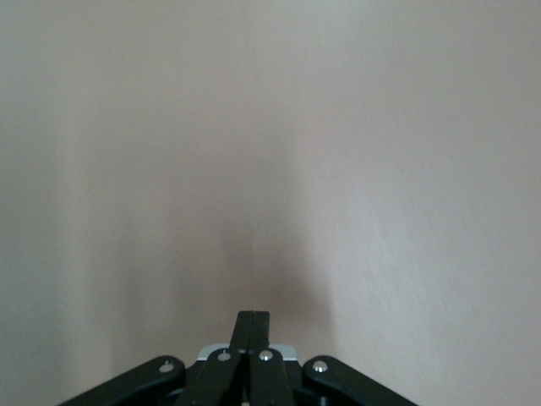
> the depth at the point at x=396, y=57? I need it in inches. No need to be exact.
About 7 in.
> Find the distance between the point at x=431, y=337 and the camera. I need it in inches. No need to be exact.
Depth: 7 in.
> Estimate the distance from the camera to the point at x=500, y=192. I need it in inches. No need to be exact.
Looks like 7 in.
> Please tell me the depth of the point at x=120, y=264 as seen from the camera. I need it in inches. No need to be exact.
I'd estimate 7 in.
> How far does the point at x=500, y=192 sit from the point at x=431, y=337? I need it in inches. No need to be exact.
Just about 3 in.
